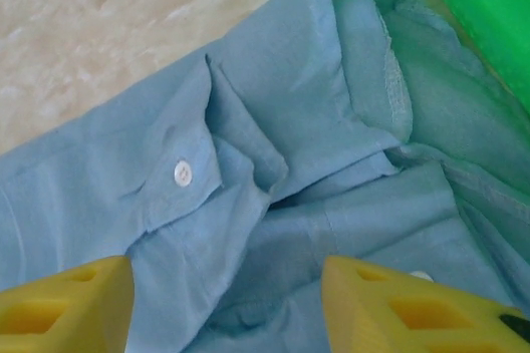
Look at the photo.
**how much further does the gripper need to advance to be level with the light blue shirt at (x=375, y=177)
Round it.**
8 cm.

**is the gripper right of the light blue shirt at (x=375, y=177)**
No.

